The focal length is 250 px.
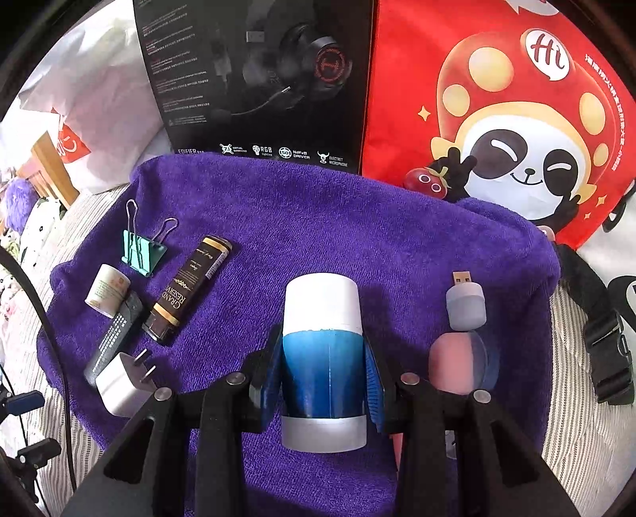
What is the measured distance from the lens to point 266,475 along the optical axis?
0.087 meters

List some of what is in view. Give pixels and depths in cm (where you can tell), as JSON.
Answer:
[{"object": "black headset box", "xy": [257, 78], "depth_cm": 13.7}, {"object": "purple towel", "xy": [318, 222], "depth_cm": 16.1}, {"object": "dark tube", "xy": [114, 338]}, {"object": "small white roll", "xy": [105, 290]}, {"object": "black strap", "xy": [603, 348]}, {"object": "teal binder clip", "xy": [141, 251], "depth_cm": 14.1}]

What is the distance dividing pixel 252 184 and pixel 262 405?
0.475ft

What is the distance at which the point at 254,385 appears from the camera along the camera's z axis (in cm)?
7.3

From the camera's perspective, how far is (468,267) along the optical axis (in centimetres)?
13.6

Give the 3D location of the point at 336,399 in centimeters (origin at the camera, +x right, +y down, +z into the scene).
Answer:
(0.5, 4.9, 8.4)

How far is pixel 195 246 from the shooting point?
0.523 ft

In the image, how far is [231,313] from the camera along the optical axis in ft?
0.440

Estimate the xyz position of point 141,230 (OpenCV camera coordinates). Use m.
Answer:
(-0.157, -0.034, 0.167)

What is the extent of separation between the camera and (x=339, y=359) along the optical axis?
0.296ft

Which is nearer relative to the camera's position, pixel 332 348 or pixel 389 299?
pixel 332 348

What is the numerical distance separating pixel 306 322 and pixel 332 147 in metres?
0.144

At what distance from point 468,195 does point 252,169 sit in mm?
154

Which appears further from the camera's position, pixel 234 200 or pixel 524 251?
pixel 234 200

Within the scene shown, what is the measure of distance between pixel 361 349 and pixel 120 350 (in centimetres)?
14.8

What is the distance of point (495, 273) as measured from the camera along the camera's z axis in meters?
0.129

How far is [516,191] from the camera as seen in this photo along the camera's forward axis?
0.125 m

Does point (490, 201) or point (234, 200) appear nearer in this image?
point (490, 201)
